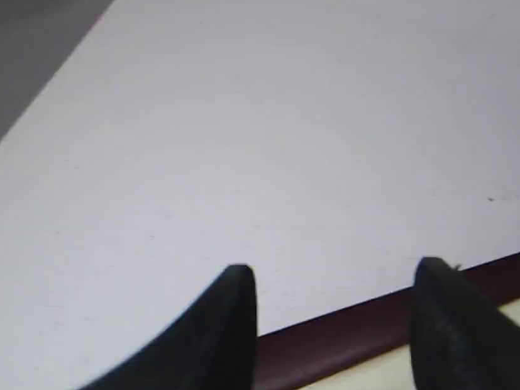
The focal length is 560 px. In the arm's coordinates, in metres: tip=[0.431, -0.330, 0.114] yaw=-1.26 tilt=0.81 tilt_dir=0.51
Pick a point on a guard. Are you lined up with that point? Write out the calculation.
Guard: at (363, 333)
Going straight down, the gripper lands at: (391, 373)
Error right in the picture ≈ -0.011 m
Error up in the picture ≈ 0.017 m
Picture right, in the arm's axes = (cos(yaw), sin(yaw)) = (cos(-1.26), sin(-1.26)) = (0.306, -0.952)
Picture up, in the arm's axes = (-sin(yaw), cos(yaw)) = (0.952, 0.306)
Move = error right × picture right + error up × picture up = -0.011 × (0.306, -0.952) + 0.017 × (0.952, 0.306) = (0.013, 0.016) m
New position = tip + move = (0.431, -0.330) + (0.013, 0.016) = (0.444, -0.314) m
Distance to move = √(0.013² + 0.016²) = 0.021 m
Lined up (within 0.02 m)? 0.021 ≥ 0.02, so no
